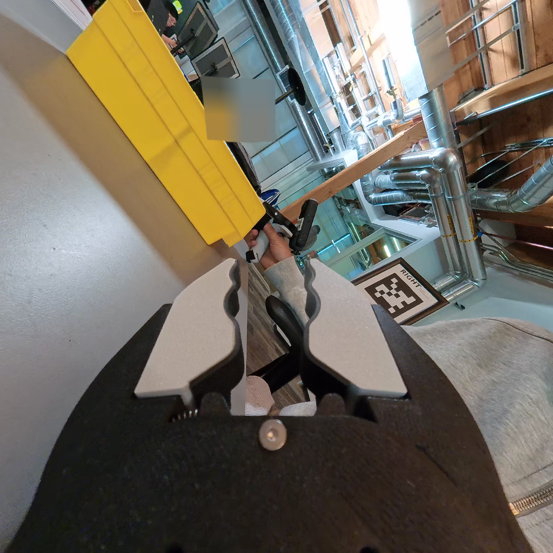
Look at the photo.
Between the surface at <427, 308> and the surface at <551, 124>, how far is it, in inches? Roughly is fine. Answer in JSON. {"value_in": 111}
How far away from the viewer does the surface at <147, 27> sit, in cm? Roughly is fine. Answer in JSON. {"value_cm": 25}
